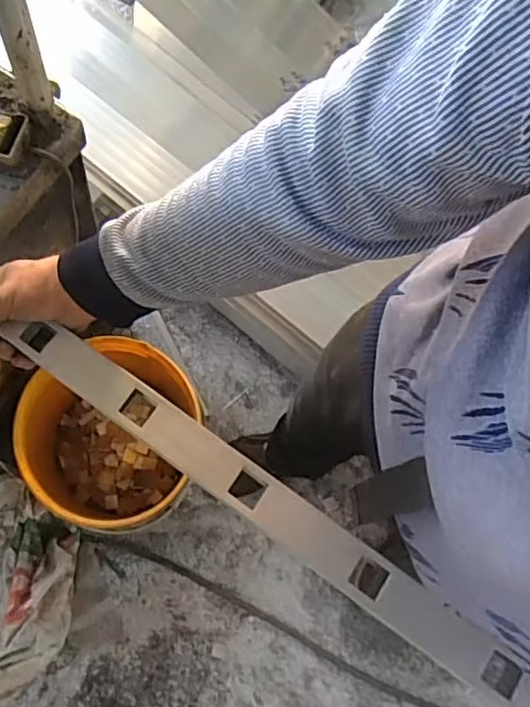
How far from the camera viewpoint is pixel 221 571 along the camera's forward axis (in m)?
1.244

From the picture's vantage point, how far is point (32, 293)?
49.4 centimetres

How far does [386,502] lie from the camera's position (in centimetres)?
47.2

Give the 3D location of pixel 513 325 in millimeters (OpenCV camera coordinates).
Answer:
(130, -18, 364)

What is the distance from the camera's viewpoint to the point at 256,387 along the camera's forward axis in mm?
1335

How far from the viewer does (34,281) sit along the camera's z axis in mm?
493

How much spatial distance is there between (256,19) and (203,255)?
3.962 ft

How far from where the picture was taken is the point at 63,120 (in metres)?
0.641

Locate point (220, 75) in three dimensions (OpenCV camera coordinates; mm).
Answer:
(-118, -660, 1401)

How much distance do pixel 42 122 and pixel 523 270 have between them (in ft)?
1.680

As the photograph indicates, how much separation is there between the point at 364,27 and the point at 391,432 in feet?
4.748

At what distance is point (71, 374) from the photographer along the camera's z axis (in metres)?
0.526

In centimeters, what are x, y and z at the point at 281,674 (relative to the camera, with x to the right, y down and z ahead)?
(1.4, 59.7, 121.0)

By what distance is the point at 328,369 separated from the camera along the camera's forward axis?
0.654 m

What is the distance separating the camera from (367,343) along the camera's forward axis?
55.4cm

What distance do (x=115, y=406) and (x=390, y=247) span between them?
0.899ft
